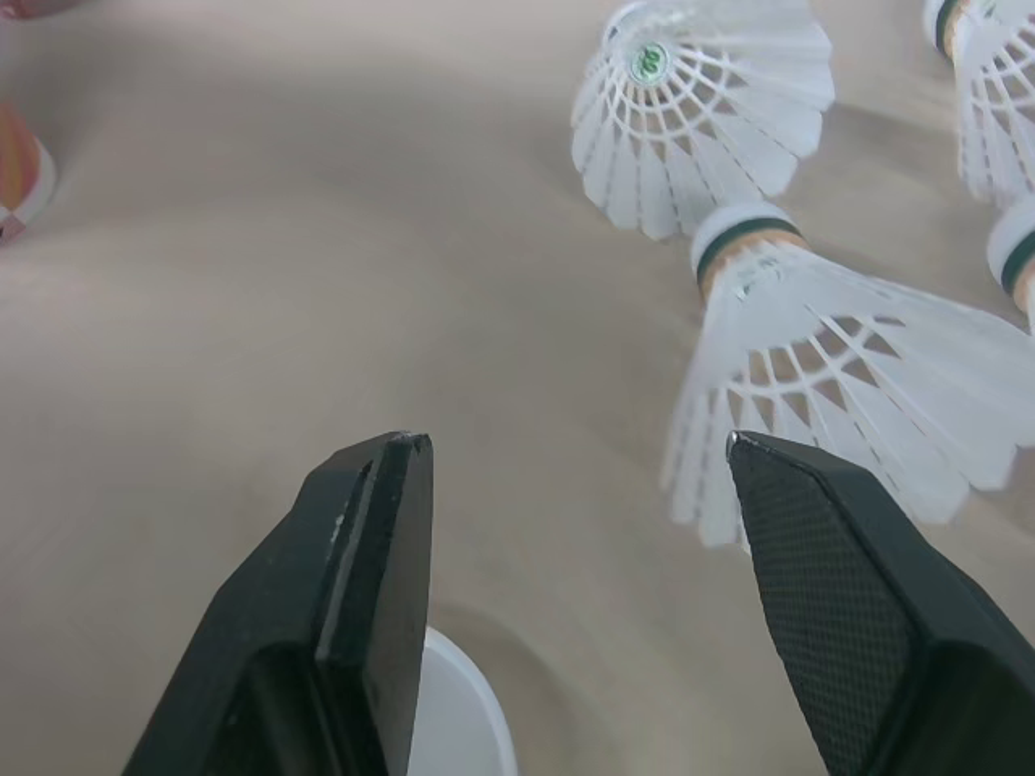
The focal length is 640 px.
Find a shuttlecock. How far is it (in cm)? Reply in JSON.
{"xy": [702, 101], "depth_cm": 16.4}
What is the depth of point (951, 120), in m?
0.172
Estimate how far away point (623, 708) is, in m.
0.118
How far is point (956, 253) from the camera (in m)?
0.154
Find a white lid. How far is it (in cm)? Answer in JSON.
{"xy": [728, 217], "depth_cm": 15.0}
